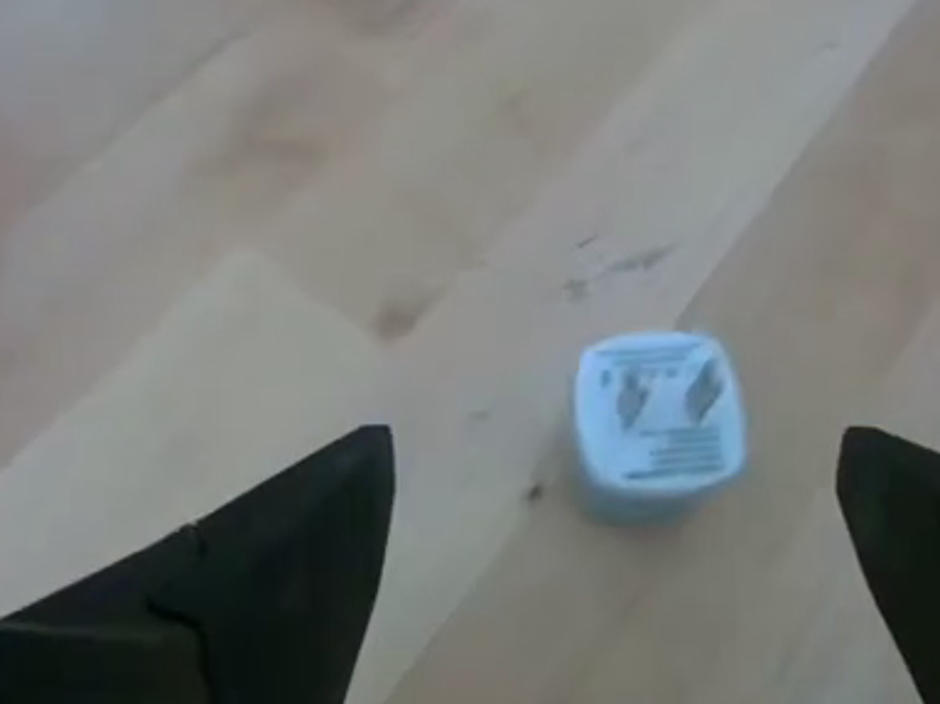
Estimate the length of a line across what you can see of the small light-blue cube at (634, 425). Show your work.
True size ≈ 3.0 cm
Edges: (573, 425), (744, 425)
Size in the image = 744 - 573 = 171 px
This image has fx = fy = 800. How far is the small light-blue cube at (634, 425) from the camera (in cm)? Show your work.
Depth = focal length * true size / size in the image = 800 * 3.0 / 171 = 14.0 cm
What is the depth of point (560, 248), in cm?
19.3
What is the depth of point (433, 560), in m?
0.163
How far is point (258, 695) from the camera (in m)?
0.069
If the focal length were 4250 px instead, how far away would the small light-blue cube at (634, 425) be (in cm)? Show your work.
Depth = focal length * true size / size in the image = 4250 * 3.0 / 171 = 74.6 cm
